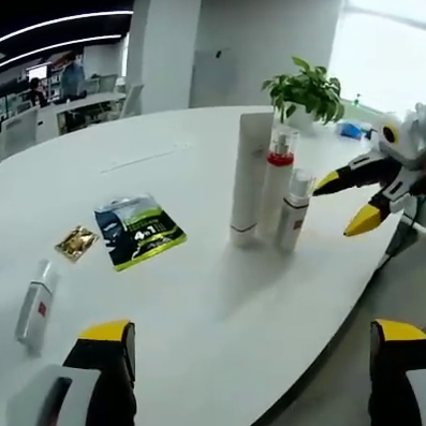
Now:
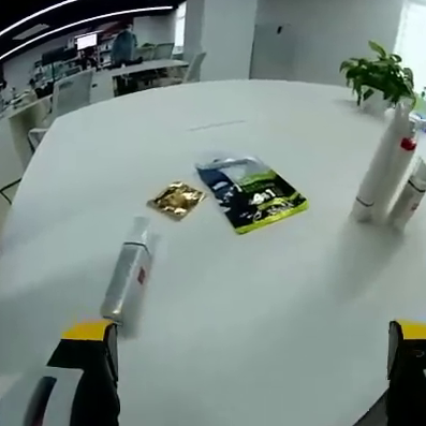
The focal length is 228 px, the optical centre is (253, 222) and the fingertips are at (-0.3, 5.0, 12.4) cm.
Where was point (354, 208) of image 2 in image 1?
[231, 235]
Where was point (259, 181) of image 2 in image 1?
[144, 219]
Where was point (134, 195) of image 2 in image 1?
[47, 241]
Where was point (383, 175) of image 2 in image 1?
[256, 197]
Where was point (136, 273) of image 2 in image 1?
[37, 307]
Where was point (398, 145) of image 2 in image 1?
[267, 164]
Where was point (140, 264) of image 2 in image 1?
[39, 300]
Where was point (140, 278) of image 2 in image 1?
[41, 311]
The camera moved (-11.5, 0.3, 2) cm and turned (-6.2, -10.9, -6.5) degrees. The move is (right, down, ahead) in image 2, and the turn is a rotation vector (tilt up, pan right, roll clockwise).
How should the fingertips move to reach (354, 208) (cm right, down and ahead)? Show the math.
Same point in image 1: (231, 235)
Lens distortion: too large to triangulate
Depth by eye ≈ 30.9 cm
Right of the camera ≈ 14.7 cm
Down from the camera ≈ -2.0 cm
Offset = (right, down, depth) − fingertips = (14.7, -2.0, 30.9) − (-0.3, 5.0, 12.4) = (15.0, -7.0, 18.5) cm
Between the fingers? no
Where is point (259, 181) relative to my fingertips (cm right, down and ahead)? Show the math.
Same point in image 1: (144, 219)
Lens distortion: too large to triangulate
Depth by eye ≈ 34.7 cm
Right of the camera = (x − centre x) × depth / focal length = (259 − 253) × 34.7 / 228 = 0.9 cm
Down from the camera = (y − centre y) × depth / focal length = (181 − 222) × 34.7 / 228 = -6.2 cm
Offset = (right, down, depth) − fingertips = (0.9, -6.2, 34.7) − (-0.3, 5.0, 12.4) = (1.2, -11.2, 22.3) cm
Between the fingers? no
